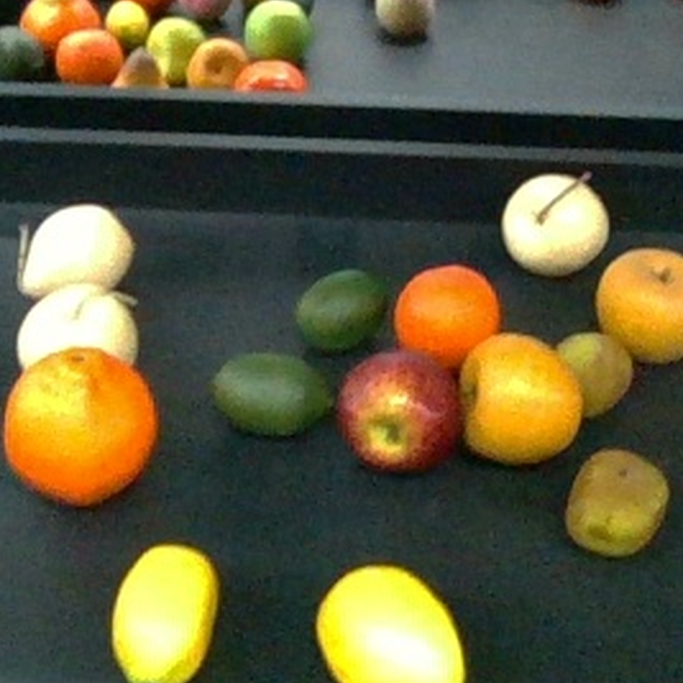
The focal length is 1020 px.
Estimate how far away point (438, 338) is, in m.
0.75
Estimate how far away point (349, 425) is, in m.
0.68
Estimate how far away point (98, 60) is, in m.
1.27
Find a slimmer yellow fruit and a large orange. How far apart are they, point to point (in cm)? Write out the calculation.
Slimmer yellow fruit: pixel (164, 610), depth ≈ 54.9 cm
Large orange: pixel (80, 418), depth ≈ 63.5 cm
Offset across the image ≈ 10.9 cm
Depth offset = 63.5 − 54.9 = 8.6 cm
Straight-line distance = √(offset across the image² + depth offset²) = √(10.9² + 8.6²) = 13.9 cm
